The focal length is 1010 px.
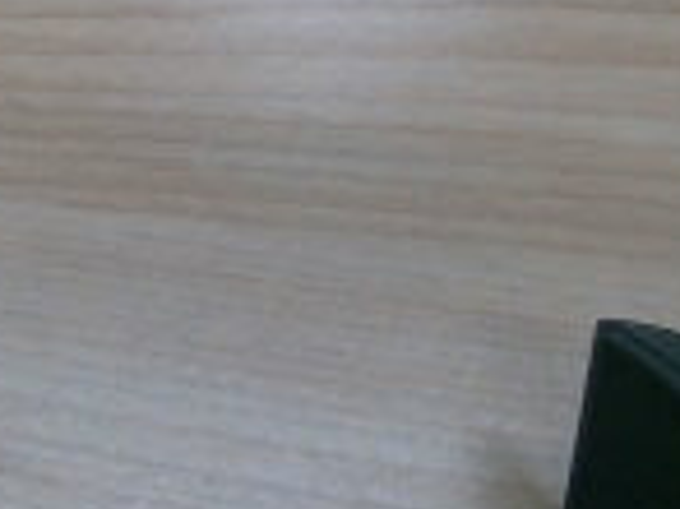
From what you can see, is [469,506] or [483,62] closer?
[469,506]

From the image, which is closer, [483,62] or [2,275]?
[2,275]

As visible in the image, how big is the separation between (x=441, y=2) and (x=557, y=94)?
2.1cm

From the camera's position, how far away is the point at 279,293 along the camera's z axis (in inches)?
4.65

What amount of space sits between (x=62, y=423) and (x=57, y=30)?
0.057 m

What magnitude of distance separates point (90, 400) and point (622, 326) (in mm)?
52

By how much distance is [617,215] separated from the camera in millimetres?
135

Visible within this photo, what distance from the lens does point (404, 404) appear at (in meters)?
0.114

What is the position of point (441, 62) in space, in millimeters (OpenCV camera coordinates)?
(12, -25, 142)

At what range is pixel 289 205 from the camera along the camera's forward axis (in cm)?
12.5

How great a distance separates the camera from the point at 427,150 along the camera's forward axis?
0.134 m

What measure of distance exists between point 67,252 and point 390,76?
5.0 cm

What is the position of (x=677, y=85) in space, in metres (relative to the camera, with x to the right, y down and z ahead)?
(0.043, -0.022, 0.148)

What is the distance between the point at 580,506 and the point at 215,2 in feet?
0.262

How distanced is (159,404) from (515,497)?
0.039 m

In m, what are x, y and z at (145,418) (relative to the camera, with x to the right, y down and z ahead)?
(-0.021, 0.018, 0.106)

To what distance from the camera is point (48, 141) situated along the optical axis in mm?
122

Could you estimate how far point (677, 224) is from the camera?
0.445 ft

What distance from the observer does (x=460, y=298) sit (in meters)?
0.123

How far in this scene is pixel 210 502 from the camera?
0.103 meters
